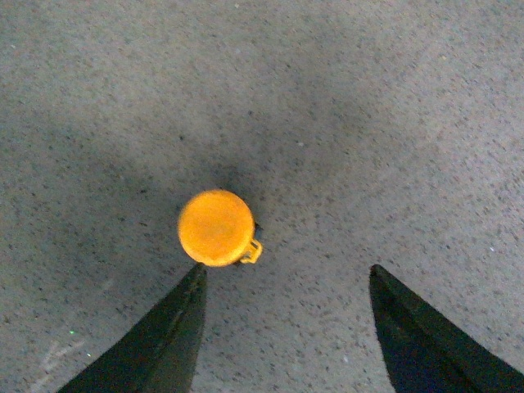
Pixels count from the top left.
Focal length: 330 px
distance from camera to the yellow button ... 15.8 cm
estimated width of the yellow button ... 3.7 cm
